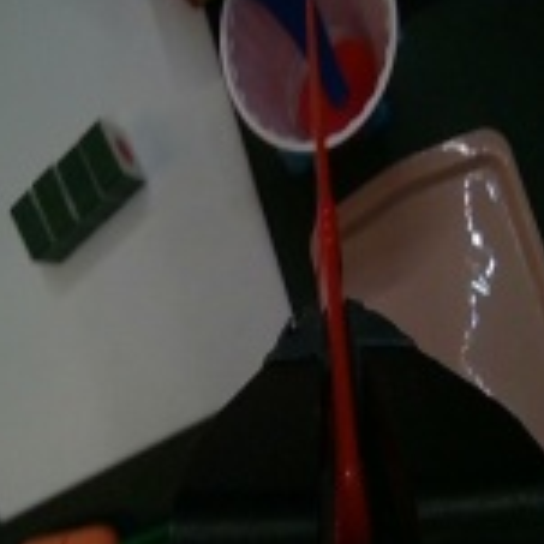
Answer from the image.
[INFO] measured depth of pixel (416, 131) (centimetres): 38.6
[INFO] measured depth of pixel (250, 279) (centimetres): 40.1
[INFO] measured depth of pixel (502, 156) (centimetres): 36.4
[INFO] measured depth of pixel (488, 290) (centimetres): 36.5
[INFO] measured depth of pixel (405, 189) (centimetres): 37.6
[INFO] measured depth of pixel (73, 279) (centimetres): 43.2
